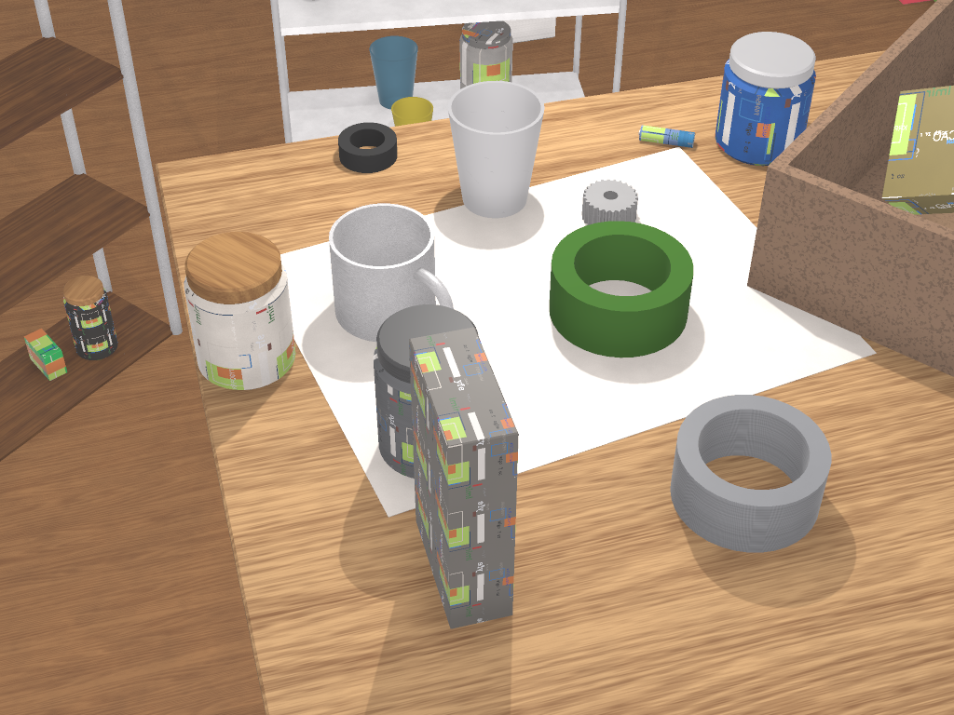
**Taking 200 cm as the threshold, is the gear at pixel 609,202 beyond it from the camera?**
no

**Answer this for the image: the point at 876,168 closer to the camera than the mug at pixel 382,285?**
no

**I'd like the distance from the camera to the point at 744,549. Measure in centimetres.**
97.8 cm

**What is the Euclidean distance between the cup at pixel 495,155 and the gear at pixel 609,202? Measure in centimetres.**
11.0 cm

